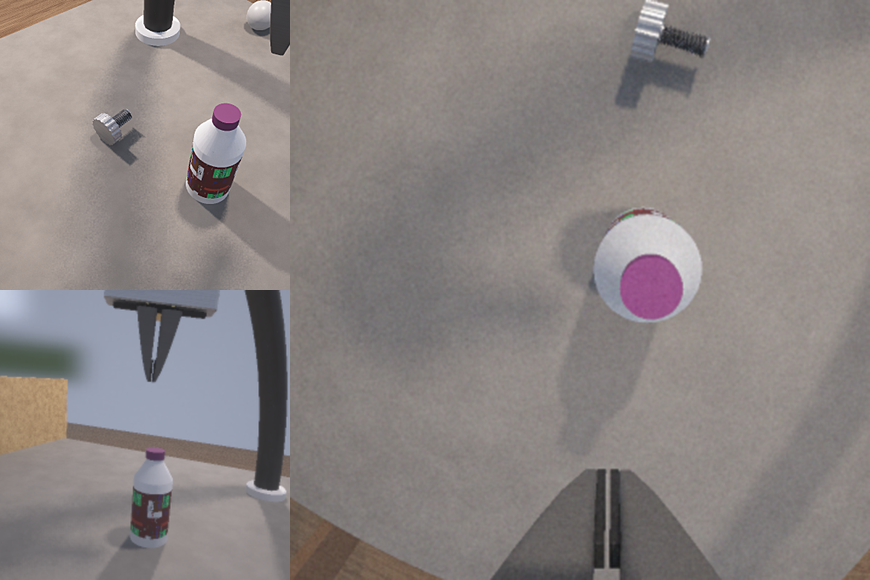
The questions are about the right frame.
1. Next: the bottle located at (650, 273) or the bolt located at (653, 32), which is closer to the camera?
The bottle.
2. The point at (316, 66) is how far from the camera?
Approx. 34.0 cm.
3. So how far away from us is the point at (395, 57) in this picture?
Approx. 33.1 cm.
